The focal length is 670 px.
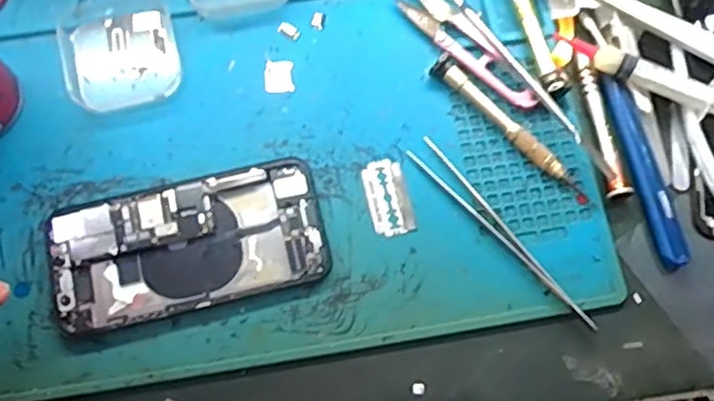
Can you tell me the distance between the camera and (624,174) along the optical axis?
0.366 metres

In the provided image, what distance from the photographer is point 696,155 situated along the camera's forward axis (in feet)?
1.233

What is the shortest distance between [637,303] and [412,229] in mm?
124

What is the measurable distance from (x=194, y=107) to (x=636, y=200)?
0.823 ft

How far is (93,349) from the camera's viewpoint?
1.115ft

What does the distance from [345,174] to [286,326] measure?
0.289ft

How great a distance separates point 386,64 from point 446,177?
0.076 meters

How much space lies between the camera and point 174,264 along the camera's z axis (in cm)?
35.3

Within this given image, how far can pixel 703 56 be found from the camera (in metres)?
0.377

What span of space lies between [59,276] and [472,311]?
21.3cm

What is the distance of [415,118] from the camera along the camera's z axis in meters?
0.383

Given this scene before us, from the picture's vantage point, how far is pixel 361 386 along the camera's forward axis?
0.338m

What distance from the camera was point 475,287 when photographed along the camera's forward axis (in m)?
0.354

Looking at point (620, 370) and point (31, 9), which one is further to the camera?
point (31, 9)

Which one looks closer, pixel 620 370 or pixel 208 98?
pixel 620 370

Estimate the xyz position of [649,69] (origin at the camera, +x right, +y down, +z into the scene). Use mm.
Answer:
(162, -72, 372)

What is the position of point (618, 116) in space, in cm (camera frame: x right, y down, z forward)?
(14.6, -4.7, 37.7)

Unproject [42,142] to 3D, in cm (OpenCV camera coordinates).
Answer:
(-17.3, -3.2, 37.0)

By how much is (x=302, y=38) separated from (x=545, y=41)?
0.142 meters

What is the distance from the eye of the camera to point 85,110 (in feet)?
1.226
